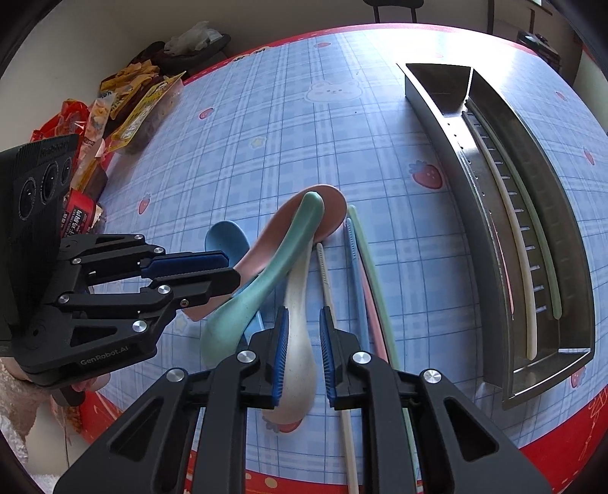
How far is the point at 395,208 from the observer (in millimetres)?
158

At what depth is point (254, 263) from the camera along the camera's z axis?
154mm

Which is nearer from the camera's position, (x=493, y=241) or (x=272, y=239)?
(x=493, y=241)

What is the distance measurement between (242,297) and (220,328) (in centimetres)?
2.6

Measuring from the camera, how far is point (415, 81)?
14.3 cm

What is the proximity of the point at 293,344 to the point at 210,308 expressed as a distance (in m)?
0.062

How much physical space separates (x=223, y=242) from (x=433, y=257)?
152 millimetres

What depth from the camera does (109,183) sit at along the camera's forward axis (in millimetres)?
332

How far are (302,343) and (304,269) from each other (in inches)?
1.88

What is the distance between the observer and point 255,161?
0.694ft

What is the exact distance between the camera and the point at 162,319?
93mm

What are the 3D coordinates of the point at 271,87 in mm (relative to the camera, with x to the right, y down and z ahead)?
(-42, -221, 255)

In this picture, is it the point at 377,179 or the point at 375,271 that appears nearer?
the point at 375,271

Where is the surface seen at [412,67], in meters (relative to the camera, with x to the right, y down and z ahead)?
(0.108, -0.182, 0.155)

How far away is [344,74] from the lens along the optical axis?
227 mm

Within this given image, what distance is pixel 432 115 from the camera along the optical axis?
13.7 centimetres

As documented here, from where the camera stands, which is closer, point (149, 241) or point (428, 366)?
point (428, 366)
